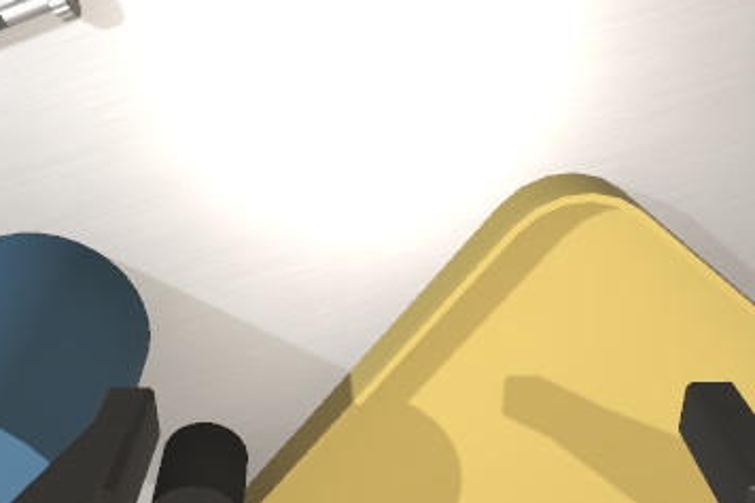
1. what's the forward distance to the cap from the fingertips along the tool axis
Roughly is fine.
5 centimeters.
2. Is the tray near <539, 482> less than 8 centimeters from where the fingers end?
Nope.
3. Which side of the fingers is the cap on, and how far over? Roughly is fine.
6 centimeters to the left.
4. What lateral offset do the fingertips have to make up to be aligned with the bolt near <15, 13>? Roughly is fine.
9 centimeters to the left.
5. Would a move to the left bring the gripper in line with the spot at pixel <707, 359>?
Nope.
